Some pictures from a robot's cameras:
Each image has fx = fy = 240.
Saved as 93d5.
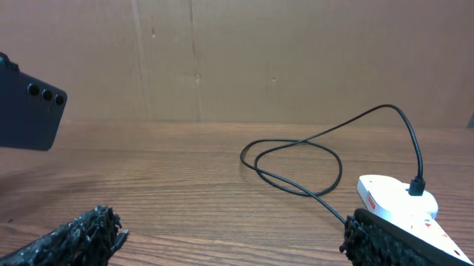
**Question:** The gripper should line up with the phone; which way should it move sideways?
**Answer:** left

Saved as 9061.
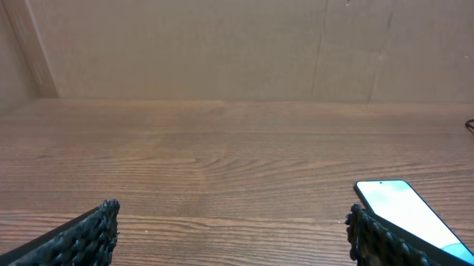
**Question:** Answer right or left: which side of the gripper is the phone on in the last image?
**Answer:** right

